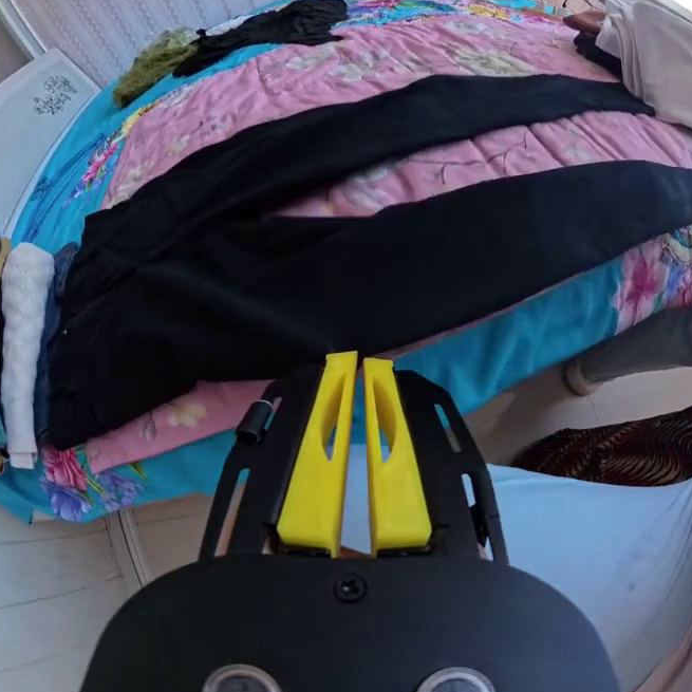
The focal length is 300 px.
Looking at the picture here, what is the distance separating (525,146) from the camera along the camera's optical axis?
1.238 feet

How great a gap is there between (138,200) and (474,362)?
67.2 cm

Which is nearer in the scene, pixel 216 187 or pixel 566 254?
pixel 566 254

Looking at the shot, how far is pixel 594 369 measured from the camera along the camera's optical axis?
0.805 metres

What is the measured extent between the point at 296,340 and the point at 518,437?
0.963 m

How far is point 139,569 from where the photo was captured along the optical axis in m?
0.928

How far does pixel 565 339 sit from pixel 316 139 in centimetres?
47.1

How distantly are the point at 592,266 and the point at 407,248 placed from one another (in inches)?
10.29

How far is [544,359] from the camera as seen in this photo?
1.200 ft

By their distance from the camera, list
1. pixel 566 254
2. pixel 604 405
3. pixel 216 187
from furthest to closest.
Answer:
pixel 604 405, pixel 216 187, pixel 566 254

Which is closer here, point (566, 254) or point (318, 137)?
point (566, 254)

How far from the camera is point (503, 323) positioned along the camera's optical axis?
33.2cm

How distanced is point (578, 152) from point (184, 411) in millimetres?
743

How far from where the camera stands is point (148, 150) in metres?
0.594

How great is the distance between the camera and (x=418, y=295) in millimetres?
309

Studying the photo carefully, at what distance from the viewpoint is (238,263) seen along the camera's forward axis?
33.7 cm

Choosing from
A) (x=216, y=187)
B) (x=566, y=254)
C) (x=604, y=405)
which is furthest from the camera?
(x=604, y=405)

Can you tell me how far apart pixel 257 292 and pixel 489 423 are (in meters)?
0.935

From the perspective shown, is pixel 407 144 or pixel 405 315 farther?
pixel 407 144

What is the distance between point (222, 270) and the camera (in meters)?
0.337

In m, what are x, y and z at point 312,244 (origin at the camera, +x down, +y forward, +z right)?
(-0.115, 0.329, -0.039)

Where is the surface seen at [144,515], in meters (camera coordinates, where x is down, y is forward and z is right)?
(0.786, 1.091, -0.971)

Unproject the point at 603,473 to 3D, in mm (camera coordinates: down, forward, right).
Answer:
(254, 422, 514)
